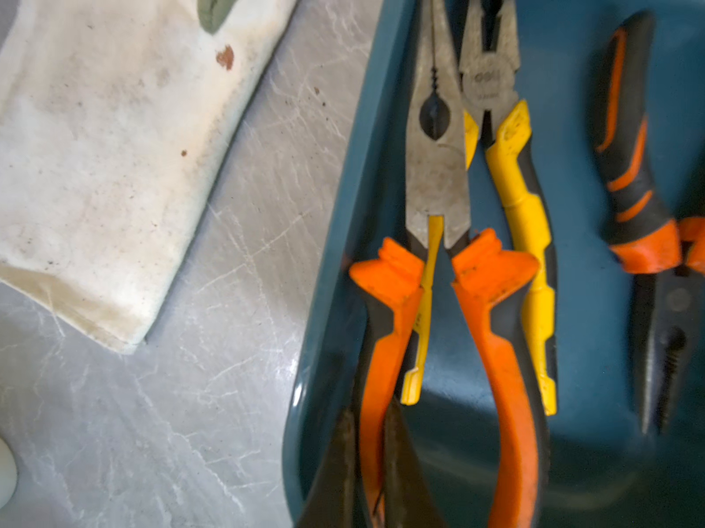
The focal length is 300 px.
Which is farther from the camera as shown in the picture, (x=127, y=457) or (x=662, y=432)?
(x=127, y=457)

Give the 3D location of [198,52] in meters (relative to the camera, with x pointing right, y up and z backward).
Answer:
(-0.074, 0.095, -0.141)

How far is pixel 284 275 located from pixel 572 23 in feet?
0.545

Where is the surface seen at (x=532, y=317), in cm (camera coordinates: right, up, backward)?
(7.2, -2.0, -11.7)

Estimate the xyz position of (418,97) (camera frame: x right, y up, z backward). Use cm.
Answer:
(2.0, 4.8, -8.9)

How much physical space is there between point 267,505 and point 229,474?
2.6 cm

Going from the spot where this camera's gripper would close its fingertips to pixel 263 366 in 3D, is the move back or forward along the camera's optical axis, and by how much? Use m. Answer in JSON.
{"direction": "forward", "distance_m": 0.064}

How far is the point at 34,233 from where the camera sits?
165 mm

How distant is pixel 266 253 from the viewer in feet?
0.507

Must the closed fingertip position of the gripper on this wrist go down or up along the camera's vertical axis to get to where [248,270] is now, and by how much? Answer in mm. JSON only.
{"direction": "up", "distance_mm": 45}

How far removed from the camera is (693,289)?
0.114 m

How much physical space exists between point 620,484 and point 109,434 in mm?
265

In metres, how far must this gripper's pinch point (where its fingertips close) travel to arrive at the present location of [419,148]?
0.083

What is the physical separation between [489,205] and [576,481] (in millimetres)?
126

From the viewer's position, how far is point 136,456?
178 millimetres

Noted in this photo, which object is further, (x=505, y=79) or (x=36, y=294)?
(x=36, y=294)

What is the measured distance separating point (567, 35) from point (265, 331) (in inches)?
7.43

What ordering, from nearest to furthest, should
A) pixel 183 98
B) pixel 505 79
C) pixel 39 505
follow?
pixel 505 79 < pixel 183 98 < pixel 39 505

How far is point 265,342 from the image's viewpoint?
0.159 metres

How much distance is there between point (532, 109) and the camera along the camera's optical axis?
4.87 inches

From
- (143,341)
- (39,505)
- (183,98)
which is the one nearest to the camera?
(183,98)

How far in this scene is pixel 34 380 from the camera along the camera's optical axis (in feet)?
0.594

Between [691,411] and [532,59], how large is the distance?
0.511 ft

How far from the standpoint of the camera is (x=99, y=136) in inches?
5.97

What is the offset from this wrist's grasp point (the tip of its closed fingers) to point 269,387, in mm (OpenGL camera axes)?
(-47, -14, -64)

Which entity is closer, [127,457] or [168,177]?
[168,177]

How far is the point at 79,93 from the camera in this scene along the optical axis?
14.9 centimetres
